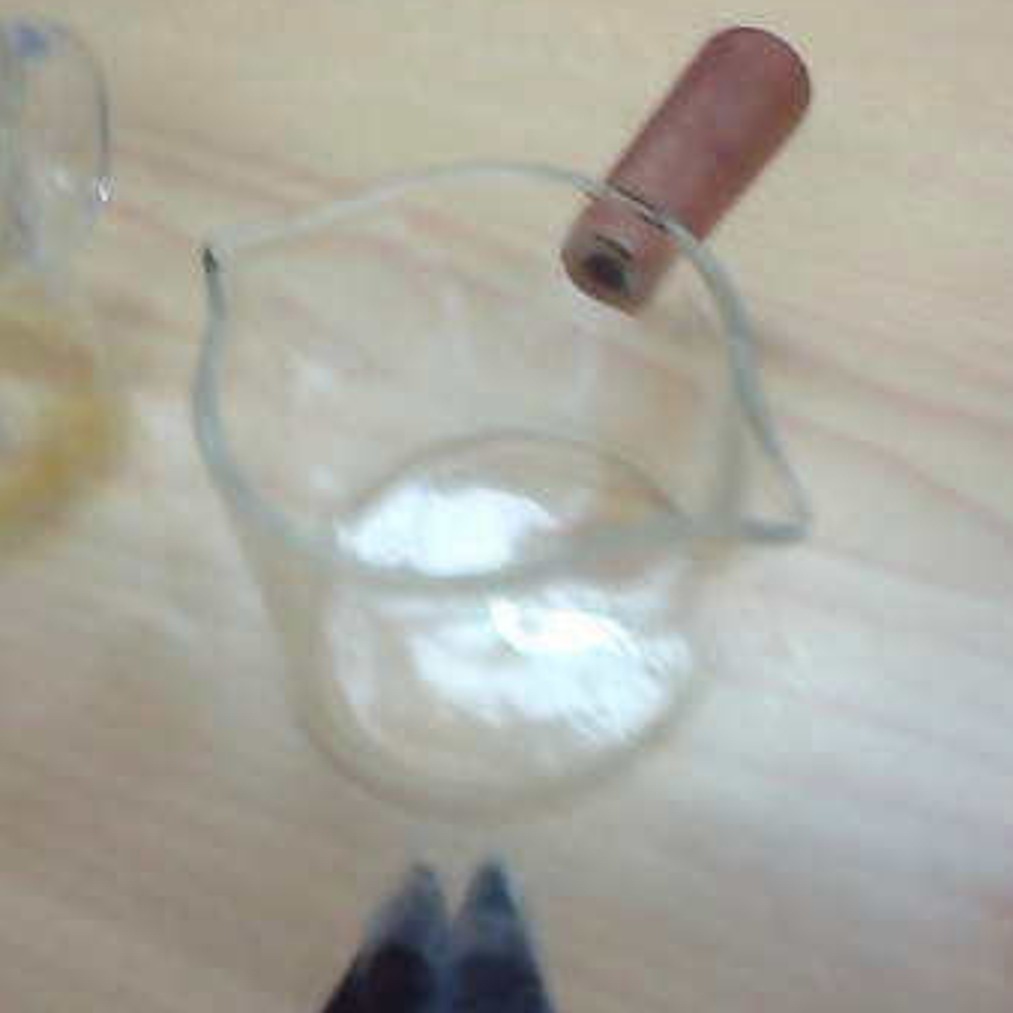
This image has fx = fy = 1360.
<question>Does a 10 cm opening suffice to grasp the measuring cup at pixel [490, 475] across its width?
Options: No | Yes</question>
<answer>Yes</answer>
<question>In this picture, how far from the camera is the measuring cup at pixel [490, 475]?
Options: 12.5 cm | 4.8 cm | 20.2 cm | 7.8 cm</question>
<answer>20.2 cm</answer>
